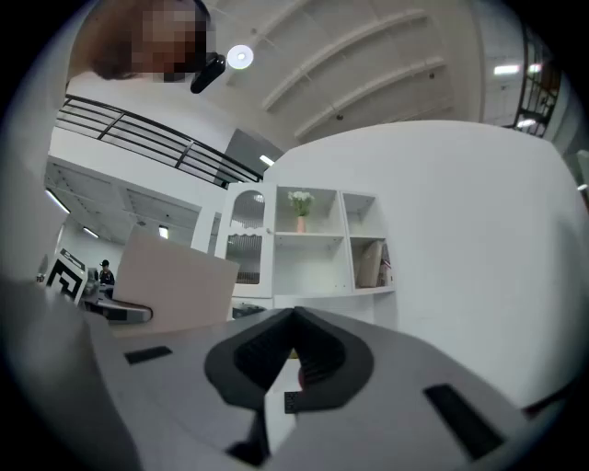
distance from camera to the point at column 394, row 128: 1067mm
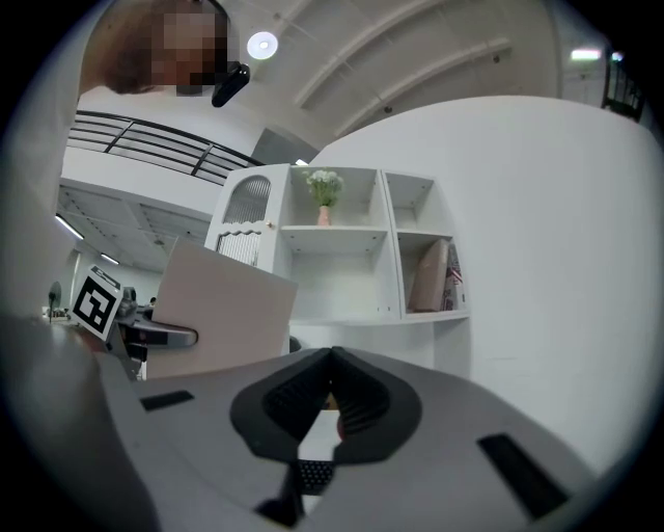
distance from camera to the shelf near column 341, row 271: 735mm
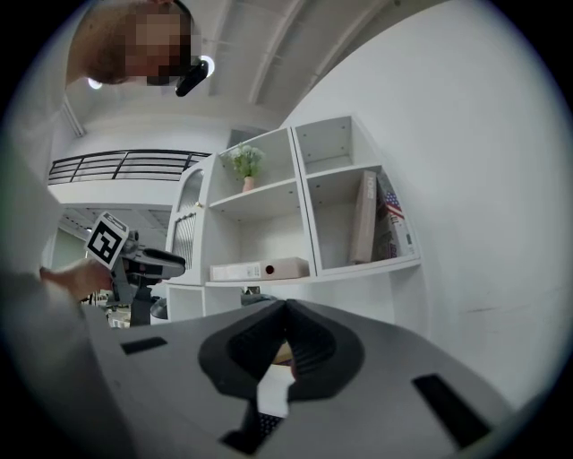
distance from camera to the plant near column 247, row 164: 571mm
